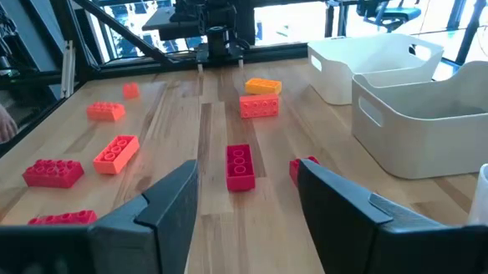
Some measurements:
the white bin seen at (419, 120) camera distance: 256 millimetres
the red block seen at (52, 173) camera distance: 342 millimetres
the yellow-orange block seen at (258, 86) camera distance: 500 millimetres
Cam view up-or-down from the gripper's centerline for the red block seen at (52, 173): down
the yellow-orange block seen at (258, 86) lateral offset relative to the gripper: right 50 millimetres
side offset from the gripper to the white bin seen at (419, 120): right 175 millimetres
